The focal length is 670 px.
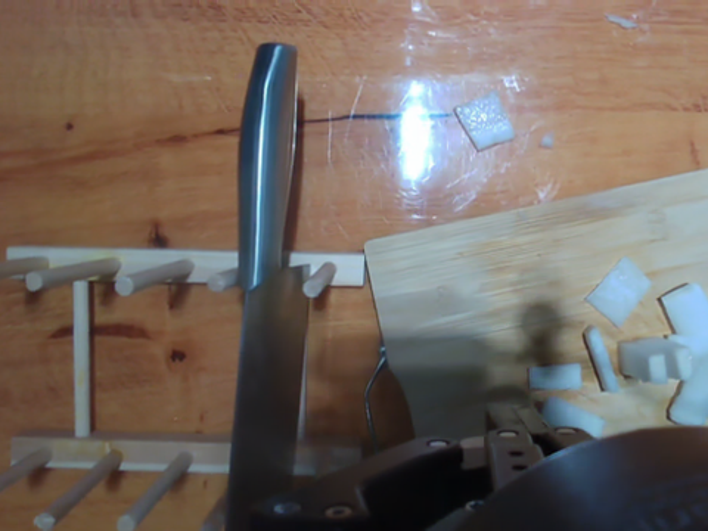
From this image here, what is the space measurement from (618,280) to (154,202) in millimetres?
288

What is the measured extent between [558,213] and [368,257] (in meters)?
0.117

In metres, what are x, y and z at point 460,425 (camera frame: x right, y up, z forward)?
(0.065, -0.098, 0.404)

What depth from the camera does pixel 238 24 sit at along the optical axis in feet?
1.359

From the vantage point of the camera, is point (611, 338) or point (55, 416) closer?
point (611, 338)

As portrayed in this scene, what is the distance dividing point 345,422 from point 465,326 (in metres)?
0.099

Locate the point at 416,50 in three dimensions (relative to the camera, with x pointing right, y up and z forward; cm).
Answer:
(3.9, 13.2, 40.9)

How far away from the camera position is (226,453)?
1.364 feet

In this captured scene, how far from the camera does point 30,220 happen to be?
427mm

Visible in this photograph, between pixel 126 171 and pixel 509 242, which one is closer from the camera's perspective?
pixel 509 242

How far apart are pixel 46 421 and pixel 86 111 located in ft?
0.637

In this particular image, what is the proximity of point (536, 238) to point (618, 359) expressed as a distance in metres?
0.088

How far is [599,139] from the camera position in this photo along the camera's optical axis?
0.406 metres

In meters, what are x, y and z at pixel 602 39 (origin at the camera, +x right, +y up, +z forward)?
(0.153, 0.139, 0.403)

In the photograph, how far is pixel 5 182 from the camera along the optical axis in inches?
16.78

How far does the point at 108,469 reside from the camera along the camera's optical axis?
399mm

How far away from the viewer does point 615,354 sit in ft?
1.289

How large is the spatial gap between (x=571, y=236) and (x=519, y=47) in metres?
0.120

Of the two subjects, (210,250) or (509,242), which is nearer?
(509,242)

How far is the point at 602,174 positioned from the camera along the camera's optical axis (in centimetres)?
40.7

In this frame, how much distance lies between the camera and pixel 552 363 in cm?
39.8
